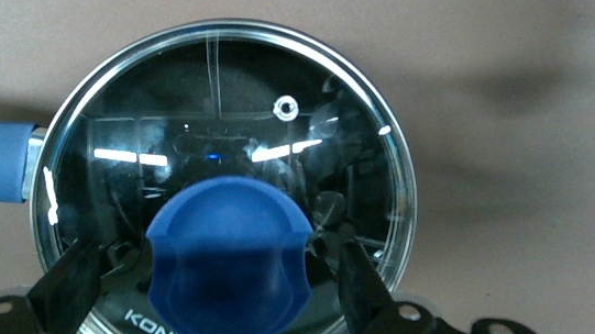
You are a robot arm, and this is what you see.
(1) How far are the tips of the gripper jaws from the blue knob?
Solution: Approximately 0.7 inches
